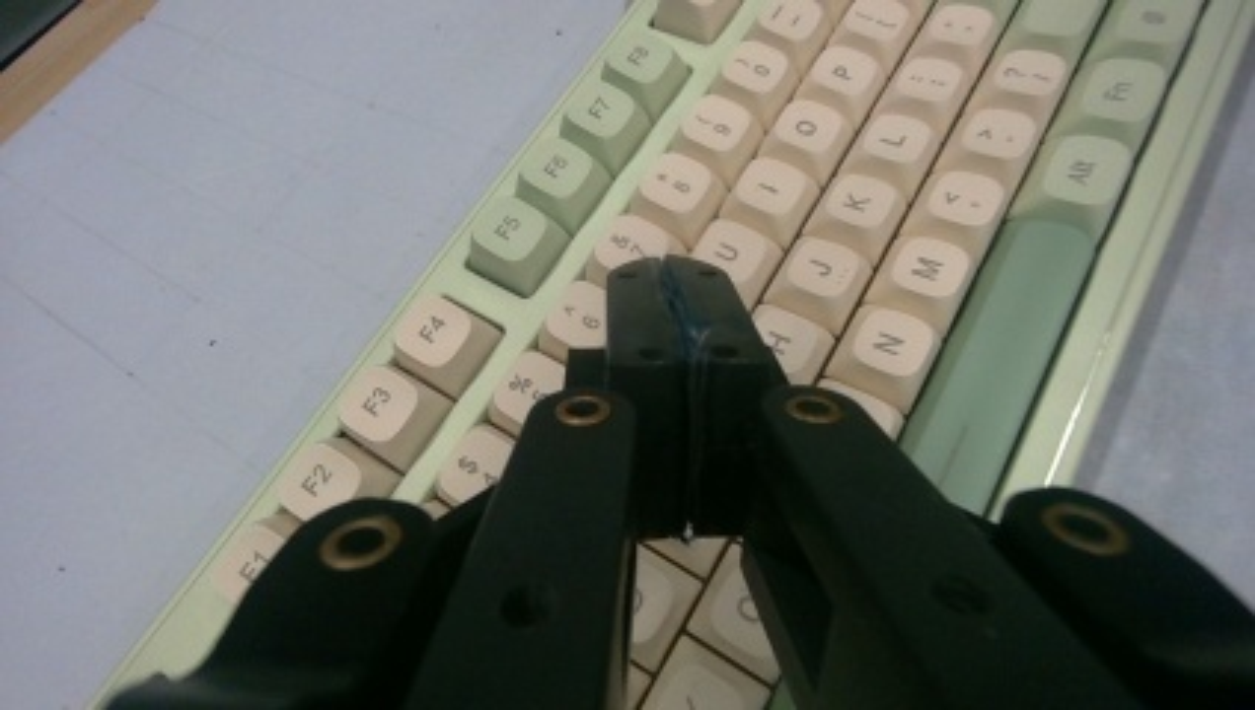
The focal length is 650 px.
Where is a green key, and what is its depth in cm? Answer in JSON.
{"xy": [519, 241], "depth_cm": 14.4}
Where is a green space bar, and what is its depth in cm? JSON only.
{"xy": [960, 436], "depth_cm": 11.7}
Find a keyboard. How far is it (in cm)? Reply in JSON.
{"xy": [916, 158], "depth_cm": 14.1}
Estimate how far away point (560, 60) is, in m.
0.22
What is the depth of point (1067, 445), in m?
0.12
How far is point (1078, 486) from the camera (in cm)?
13.4
